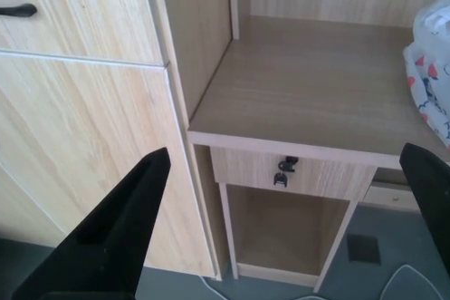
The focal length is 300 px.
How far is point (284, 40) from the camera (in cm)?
66.8
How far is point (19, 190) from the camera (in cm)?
71.0
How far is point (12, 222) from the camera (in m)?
0.86
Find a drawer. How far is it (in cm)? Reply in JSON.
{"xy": [321, 178], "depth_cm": 52.9}
